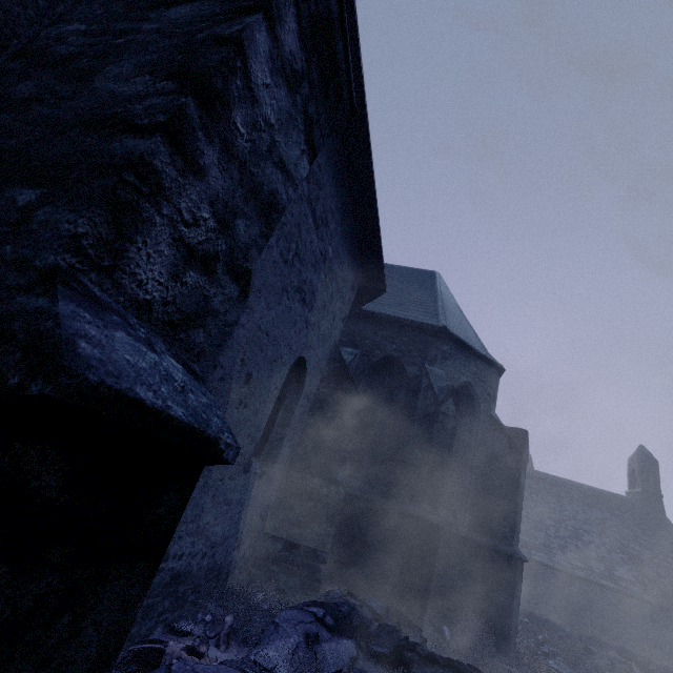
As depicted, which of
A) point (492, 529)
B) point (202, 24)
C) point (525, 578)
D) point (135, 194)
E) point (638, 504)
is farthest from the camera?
point (638, 504)

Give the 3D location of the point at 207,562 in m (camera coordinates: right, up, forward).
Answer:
(-1.75, -3.07, 4.57)

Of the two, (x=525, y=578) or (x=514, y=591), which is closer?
(x=514, y=591)

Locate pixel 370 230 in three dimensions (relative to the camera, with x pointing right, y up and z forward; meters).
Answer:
(0.74, 2.28, 7.25)

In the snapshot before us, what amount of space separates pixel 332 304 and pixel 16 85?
6.05 metres

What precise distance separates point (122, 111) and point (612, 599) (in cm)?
2603

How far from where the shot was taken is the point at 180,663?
276cm

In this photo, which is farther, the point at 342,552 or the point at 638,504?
the point at 638,504

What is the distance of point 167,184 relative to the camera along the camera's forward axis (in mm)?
969

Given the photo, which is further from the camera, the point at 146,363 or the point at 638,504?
the point at 638,504

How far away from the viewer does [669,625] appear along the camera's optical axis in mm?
16391

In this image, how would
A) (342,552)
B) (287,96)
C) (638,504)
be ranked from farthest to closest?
(638,504) > (342,552) > (287,96)

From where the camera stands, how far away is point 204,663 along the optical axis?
11.2ft

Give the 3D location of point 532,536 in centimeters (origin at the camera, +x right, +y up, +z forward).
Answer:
(1155, -1179, 1981)

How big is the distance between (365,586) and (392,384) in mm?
5018

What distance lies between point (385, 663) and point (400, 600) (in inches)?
92.9

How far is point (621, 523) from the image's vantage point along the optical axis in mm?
21734

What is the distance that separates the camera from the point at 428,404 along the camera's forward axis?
28.2ft

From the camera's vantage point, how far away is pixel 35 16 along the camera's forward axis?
150 centimetres

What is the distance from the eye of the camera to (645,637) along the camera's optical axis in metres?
16.3

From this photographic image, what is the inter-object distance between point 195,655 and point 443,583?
6.44m

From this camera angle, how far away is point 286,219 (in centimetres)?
464

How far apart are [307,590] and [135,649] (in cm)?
374
